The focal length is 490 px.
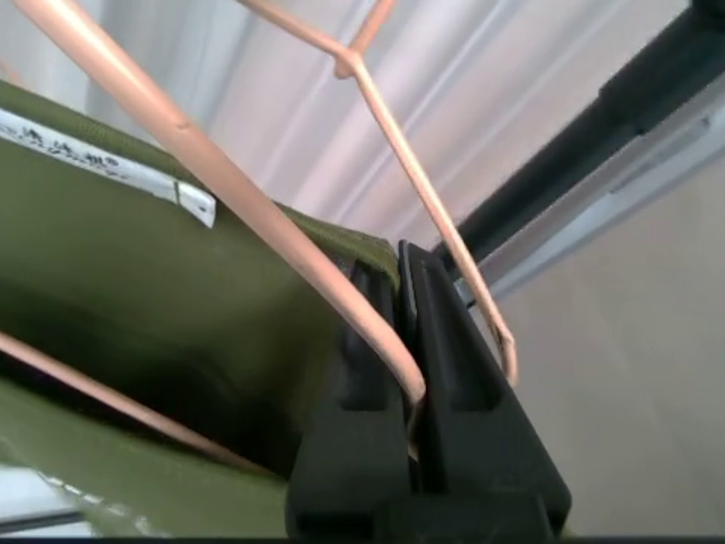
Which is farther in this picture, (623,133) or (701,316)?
(701,316)

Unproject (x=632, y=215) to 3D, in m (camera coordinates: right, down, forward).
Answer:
(0.663, -0.140, 1.211)

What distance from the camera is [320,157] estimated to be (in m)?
1.136

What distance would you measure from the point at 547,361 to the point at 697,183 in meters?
0.552

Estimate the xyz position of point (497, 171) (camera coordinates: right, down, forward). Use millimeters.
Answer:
(362, -270, 1320)

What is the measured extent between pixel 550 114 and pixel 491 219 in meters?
1.088

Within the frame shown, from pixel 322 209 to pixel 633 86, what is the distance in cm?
114.4

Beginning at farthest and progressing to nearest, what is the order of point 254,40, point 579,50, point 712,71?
point 579,50, point 254,40, point 712,71

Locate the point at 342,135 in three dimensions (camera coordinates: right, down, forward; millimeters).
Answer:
(-46, -305, 1094)

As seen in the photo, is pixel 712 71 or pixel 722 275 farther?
pixel 722 275

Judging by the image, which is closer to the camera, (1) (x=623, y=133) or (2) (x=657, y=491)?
(1) (x=623, y=133)

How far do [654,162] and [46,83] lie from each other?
1.376m

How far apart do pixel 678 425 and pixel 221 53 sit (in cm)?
120.3

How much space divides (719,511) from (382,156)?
104.0cm

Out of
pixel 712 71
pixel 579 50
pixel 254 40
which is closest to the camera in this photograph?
pixel 712 71

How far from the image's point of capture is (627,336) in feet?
3.864

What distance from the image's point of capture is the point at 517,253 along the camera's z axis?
151.4 centimetres

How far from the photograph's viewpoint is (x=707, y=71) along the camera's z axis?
161 mm

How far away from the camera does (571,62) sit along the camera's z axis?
1071 mm

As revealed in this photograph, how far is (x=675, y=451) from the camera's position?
1.074 meters

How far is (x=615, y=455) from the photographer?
3.815ft

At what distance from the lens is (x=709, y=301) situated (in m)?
1.062

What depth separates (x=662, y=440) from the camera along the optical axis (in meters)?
1.096
